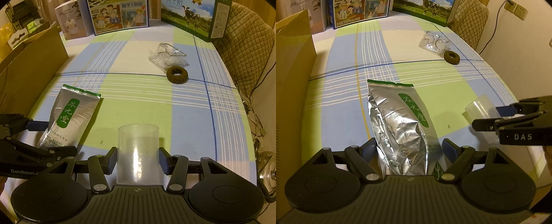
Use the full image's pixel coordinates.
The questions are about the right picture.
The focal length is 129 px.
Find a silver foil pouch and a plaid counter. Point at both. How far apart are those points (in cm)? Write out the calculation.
Silver foil pouch: pixel (396, 124), depth ≈ 13.8 cm
Plaid counter: pixel (448, 89), depth ≈ 24.5 cm
Gap in the image plane ≈ 10.6 cm
Depth gap = 24.5 − 13.8 = 10.7 cm
Total distance = √(gap in the image plane² + depth gap²) = √(10.6² + 10.7²) = 15.1 cm
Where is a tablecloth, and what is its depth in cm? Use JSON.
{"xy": [344, 112], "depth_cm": 17.9}
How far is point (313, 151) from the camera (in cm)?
13.5
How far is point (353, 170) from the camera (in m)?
0.066
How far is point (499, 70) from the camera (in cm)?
72.4
